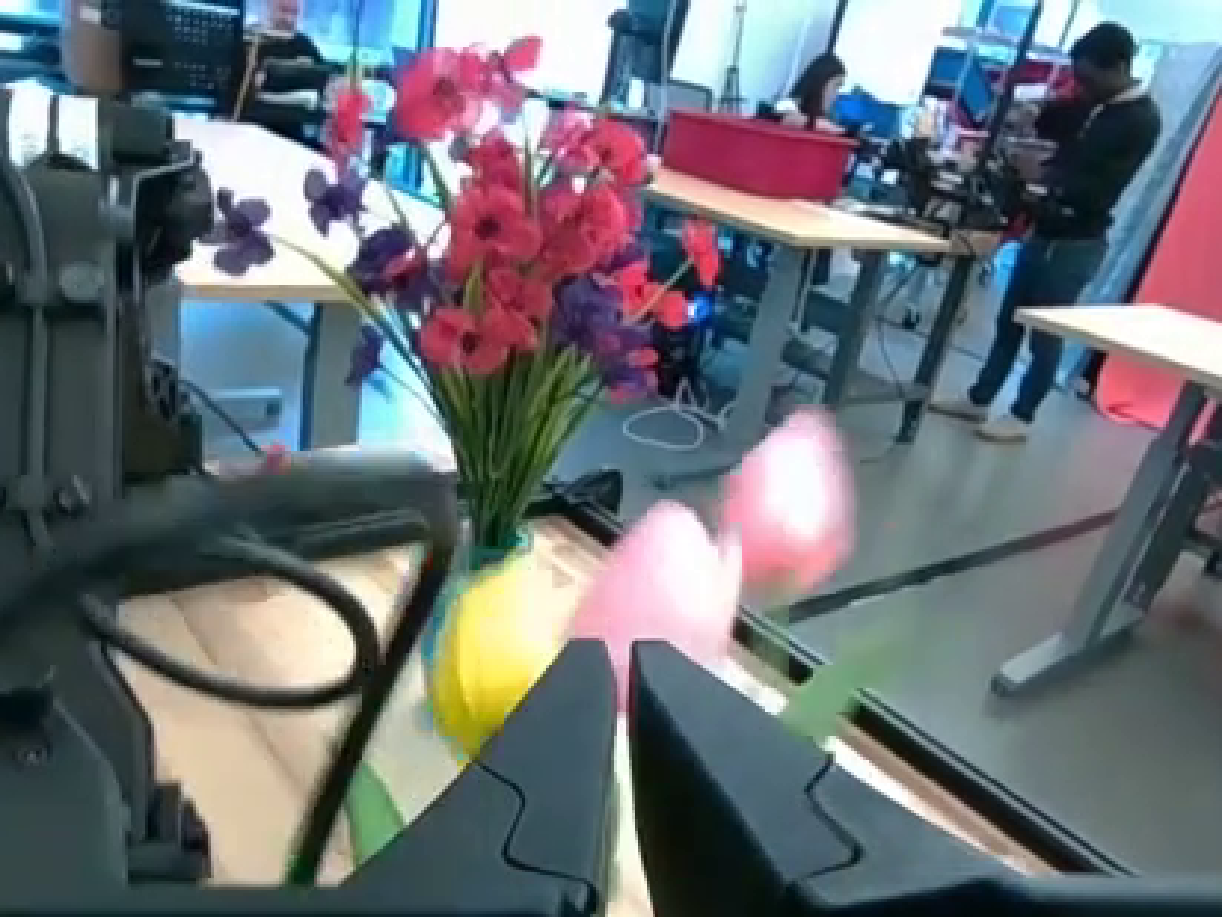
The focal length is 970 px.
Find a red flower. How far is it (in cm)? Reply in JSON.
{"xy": [470, 342], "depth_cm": 38.9}
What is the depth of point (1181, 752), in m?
2.22
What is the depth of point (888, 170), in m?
3.58
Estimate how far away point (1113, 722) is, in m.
2.29
